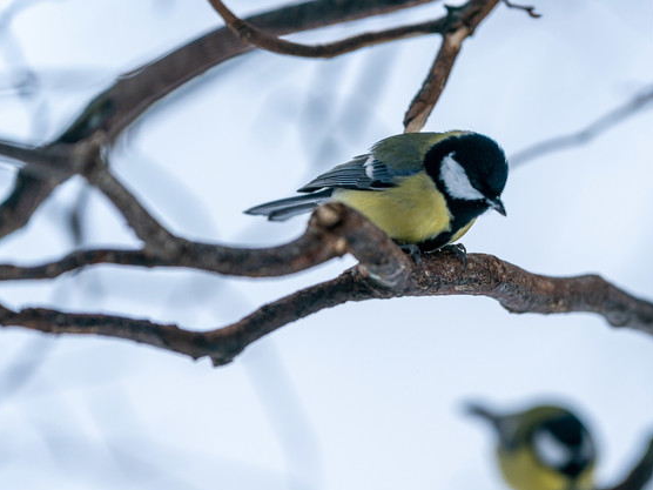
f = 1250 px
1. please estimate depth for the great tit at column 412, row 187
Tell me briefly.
That's 55.2 centimeters.
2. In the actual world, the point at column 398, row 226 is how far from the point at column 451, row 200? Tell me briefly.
Around 2.9 centimeters, point to point.
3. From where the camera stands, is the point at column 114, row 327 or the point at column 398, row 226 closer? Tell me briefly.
The point at column 114, row 327, it seems.
